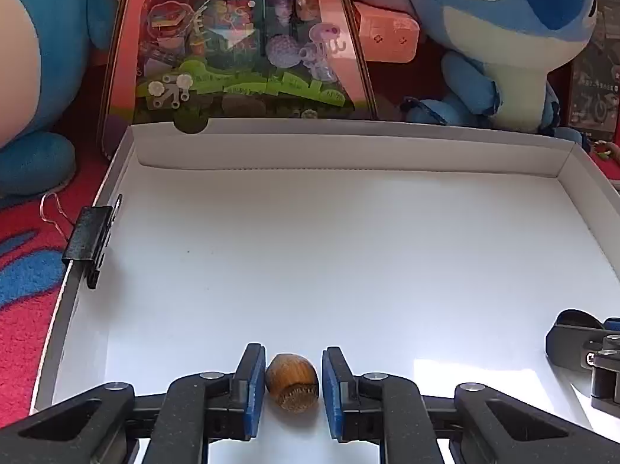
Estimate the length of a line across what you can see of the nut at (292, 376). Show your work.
Real size ≈ 2.3 cm
Edge pixels: (292, 353), (292, 413)
Apparent size = 413 - 353 = 60 px
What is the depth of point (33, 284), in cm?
19.1
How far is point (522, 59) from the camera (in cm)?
23.3
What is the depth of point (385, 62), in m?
0.26
